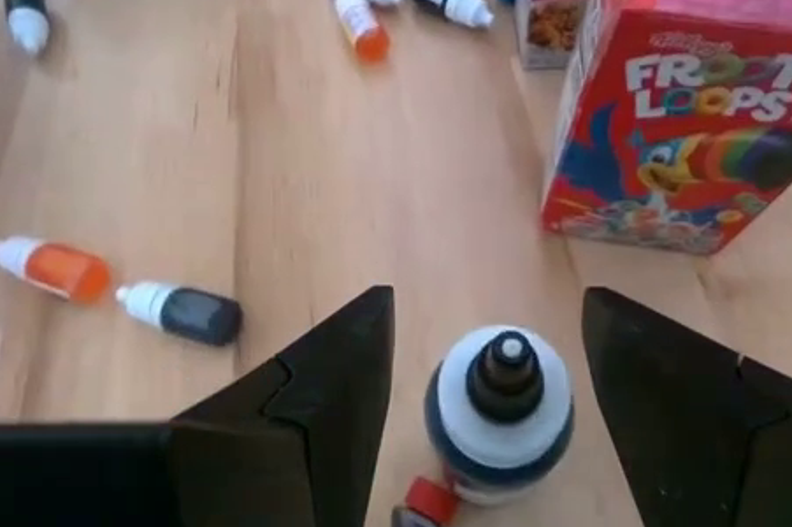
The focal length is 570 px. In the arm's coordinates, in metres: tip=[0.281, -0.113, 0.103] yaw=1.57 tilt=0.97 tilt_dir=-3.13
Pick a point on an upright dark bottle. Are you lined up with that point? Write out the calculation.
Upright dark bottle: pixel (499, 411)
Going straight down, the gripper lands at: (490, 332)
Gap right in the image ~ 0.001 m
Gap up in the image ~ -0.016 m
Image right, in the arm's axes = (cos(yaw), sin(yaw)) = (cos(1.57), sin(1.57)) = (0.001, 1.000)
Image up, in the arm's axes = (-sin(yaw), cos(yaw)) = (-1.000, 0.001)
Move = gap right * image right + gap up * image up = 0.001 * (0.001, 1.000) + (-0.016) * (-1.000, 0.001) = (0.016, 0.001) m
Goal = tip + move = (0.281, -0.113) + (0.016, 0.001) = (0.297, -0.112) m
Distance to move = sqrt(0.016**2 + 0.001**2) = 0.016 m
Lined up (within 0.02 m)? 0.016 < 0.02, so yes
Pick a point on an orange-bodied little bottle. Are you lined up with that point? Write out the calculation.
Orange-bodied little bottle: pixel (55, 269)
Going straight down, the gripper lands at: (490, 332)
Gap right in the image ~ -0.162 m
Gap up in the image ~ 0.062 m
Image right, in the arm's axes = (cos(yaw), sin(yaw)) = (cos(1.57), sin(1.57)) = (0.001, 1.000)
Image up, in the arm's axes = (-sin(yaw), cos(yaw)) = (-1.000, 0.001)
Move = gap right * image right + gap up * image up = -0.162 * (0.001, 1.000) + 0.062 * (-1.000, 0.001) = (-0.062, -0.162) m
Goal = tip + move = (0.281, -0.113) + (-0.062, -0.162) = (0.219, -0.275) m
Distance to move = sqrt((-0.062)**2 + (-0.162)**2) = 0.173 m
Lined up (within 0.02 m)? 0.173 >= 0.02, so no
